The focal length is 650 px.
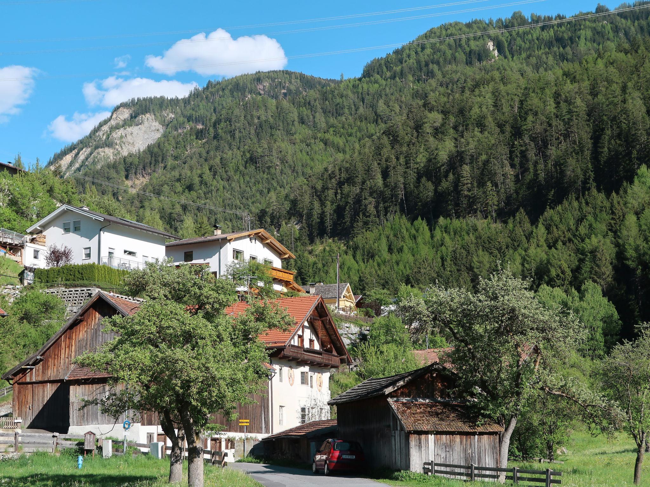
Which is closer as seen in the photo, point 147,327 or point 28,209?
point 147,327

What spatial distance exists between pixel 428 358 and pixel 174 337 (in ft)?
125

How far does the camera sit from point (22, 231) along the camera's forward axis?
70812mm

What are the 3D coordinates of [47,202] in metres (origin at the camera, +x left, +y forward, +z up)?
(33.33, 77.56, 4.98)

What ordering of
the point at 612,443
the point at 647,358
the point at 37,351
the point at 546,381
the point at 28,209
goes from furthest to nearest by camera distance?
the point at 28,209, the point at 612,443, the point at 37,351, the point at 647,358, the point at 546,381

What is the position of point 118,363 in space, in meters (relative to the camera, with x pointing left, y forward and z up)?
(5.96, 18.61, -3.46)

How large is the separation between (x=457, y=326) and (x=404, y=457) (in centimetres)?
576

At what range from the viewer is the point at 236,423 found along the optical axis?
36.6 meters

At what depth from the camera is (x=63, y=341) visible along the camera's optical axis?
3622cm

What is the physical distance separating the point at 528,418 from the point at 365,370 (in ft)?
67.4

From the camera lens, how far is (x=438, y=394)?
2856cm

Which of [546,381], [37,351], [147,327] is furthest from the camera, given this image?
[37,351]

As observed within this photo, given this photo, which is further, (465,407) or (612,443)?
(612,443)

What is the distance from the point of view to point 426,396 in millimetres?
28266

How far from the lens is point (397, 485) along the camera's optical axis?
2305 centimetres

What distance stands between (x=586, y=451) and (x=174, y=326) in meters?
37.0

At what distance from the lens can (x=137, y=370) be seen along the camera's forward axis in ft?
61.3

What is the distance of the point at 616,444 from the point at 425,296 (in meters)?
29.5

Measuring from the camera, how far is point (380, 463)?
93.4 ft

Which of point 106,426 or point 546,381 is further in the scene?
point 106,426

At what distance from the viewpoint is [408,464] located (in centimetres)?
2592

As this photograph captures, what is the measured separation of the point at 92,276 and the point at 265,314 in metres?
39.1

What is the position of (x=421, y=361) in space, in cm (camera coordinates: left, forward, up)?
(-807, 5406, -988)
